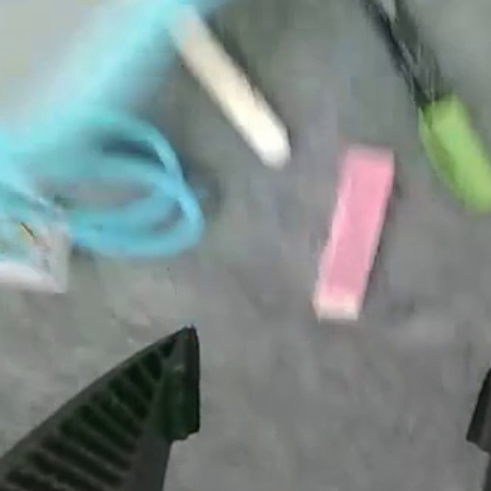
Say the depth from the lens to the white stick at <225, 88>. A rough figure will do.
23 cm.
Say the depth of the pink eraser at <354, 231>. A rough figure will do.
24 cm.
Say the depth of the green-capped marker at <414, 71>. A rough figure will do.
23 cm.
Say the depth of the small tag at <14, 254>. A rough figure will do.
24 cm.
